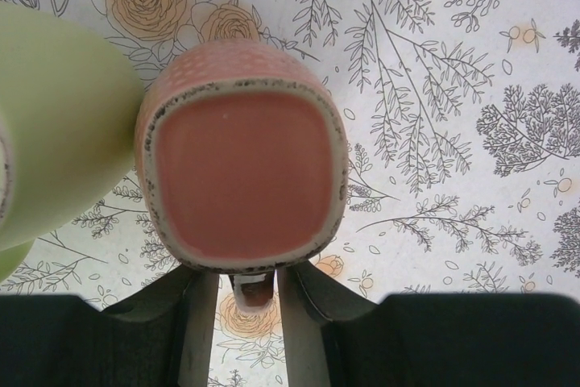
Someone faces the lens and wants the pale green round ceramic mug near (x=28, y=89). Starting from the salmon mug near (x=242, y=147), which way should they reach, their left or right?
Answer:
right
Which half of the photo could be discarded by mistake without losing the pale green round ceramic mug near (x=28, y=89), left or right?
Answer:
right
